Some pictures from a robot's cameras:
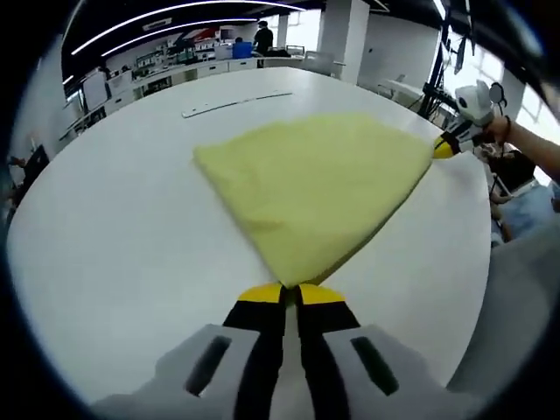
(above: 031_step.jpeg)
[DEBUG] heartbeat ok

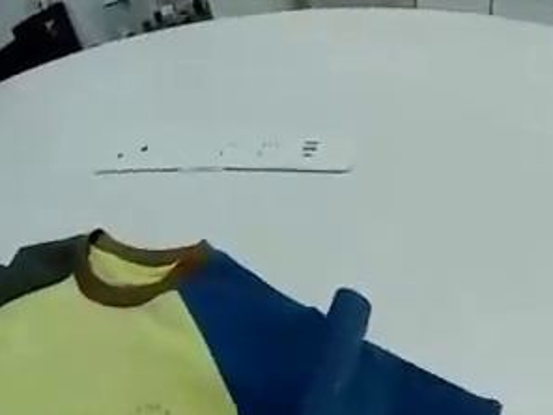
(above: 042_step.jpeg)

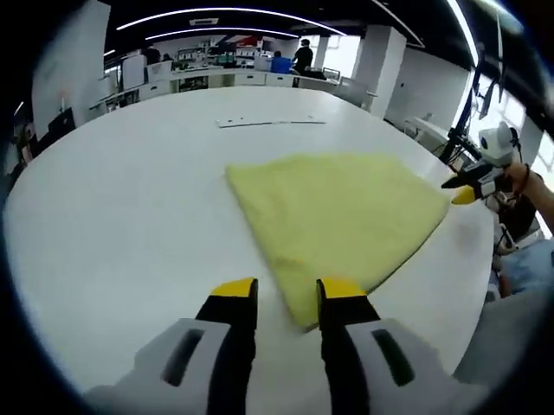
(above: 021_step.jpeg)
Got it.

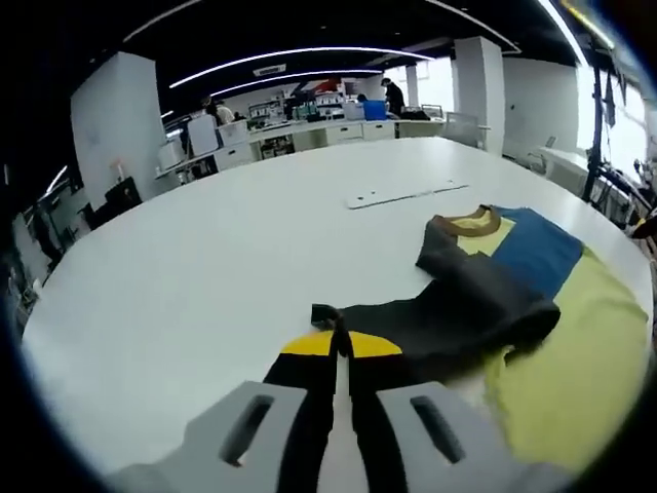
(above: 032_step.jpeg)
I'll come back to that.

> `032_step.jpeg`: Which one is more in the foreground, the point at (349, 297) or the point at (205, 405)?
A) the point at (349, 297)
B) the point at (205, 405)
B) the point at (205, 405)
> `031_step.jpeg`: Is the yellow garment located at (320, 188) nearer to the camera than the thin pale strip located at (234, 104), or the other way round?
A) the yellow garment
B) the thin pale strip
A) the yellow garment
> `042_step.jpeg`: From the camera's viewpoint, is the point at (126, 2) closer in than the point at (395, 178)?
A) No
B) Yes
A) No
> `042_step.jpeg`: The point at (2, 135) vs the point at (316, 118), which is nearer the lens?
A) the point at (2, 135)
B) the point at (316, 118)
B) the point at (316, 118)
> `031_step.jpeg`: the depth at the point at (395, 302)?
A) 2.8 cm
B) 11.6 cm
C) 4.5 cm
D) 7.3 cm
B) 11.6 cm
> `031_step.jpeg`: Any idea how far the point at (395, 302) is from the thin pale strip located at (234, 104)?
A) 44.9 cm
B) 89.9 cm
A) 44.9 cm
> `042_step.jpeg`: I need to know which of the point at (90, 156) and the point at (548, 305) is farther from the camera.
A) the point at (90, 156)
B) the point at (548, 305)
A) the point at (90, 156)
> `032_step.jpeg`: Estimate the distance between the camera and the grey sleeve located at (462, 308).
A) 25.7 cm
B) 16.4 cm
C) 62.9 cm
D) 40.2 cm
B) 16.4 cm
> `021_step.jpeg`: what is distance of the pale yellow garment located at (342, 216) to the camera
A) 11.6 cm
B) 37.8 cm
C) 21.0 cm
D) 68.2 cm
C) 21.0 cm
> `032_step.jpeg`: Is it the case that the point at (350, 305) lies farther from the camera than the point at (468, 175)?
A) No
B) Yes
A) No
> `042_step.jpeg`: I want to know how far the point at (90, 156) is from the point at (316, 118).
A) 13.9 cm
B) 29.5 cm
B) 29.5 cm
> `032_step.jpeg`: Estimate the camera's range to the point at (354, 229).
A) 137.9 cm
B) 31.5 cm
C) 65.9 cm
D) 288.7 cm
B) 31.5 cm
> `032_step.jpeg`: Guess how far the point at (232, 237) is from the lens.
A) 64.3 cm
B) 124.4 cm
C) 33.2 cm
C) 33.2 cm
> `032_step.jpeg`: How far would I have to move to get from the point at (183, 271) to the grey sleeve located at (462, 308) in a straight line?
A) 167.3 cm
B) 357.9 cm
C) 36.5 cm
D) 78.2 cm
C) 36.5 cm
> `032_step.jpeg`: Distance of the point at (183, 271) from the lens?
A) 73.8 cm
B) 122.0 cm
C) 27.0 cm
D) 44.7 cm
C) 27.0 cm
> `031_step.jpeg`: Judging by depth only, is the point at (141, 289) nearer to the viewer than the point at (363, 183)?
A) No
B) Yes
B) Yes
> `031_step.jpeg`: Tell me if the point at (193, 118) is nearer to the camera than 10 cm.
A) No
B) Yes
A) No
